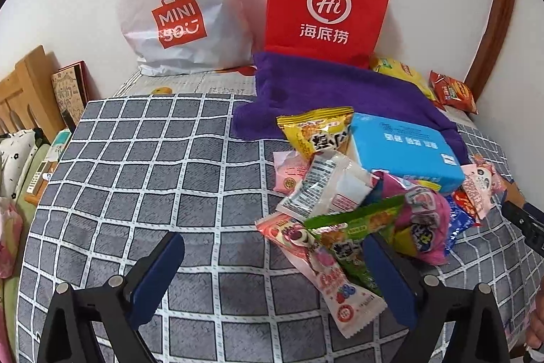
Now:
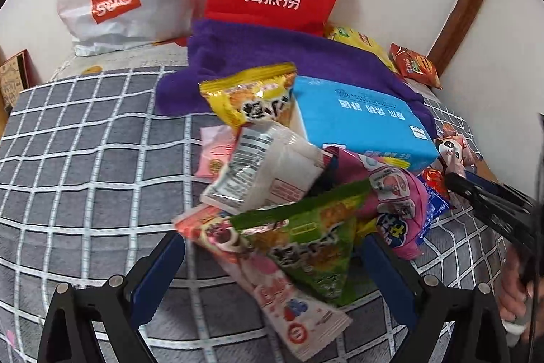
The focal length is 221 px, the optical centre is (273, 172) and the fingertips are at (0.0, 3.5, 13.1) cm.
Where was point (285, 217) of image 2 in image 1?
[344, 221]
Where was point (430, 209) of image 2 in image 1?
[456, 223]
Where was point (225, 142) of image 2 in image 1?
[296, 165]
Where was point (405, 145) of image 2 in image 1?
[436, 170]
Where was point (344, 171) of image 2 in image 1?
[387, 190]
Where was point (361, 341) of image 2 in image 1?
[393, 328]
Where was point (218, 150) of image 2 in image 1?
[291, 171]
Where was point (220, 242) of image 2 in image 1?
[294, 239]
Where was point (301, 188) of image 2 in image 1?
[355, 201]
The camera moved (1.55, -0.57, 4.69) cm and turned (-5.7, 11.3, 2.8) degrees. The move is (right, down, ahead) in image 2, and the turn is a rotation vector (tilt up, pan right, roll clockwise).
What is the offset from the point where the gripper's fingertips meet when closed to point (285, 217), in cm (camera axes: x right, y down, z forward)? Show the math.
In image 1: (344, 221)
Lens distortion: too large to triangulate
Depth by eye ≈ 10.9 cm
Right of the camera = (x - centre x) · depth / focal length = (285 - 273) · 10.9 / 221 = 0.6 cm
Down from the camera = (y - centre y) · depth / focal length = (217 - 172) · 10.9 / 221 = 2.2 cm
Offset = (right, down, depth) - fingertips = (0.6, 2.2, 10.9) - (0.0, 3.5, 13.1) = (0.6, -1.3, -2.2) cm
Between the fingers? maybe
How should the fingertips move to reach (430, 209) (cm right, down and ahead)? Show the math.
In image 1: (456, 223)
Lens distortion: too large to triangulate
Depth by eye ≈ 17.1 cm
Right of the camera ≈ 15.1 cm
Down from the camera ≈ 3.6 cm
Offset = (right, down, depth) - fingertips = (15.1, 3.6, 17.1) - (0.0, 3.5, 13.1) = (15.1, 0.1, 4.0) cm
Between the fingers? no
